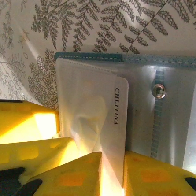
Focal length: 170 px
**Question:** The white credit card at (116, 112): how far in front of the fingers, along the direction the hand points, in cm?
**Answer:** 0.8 cm

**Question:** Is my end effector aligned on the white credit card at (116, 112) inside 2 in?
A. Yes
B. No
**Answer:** A.

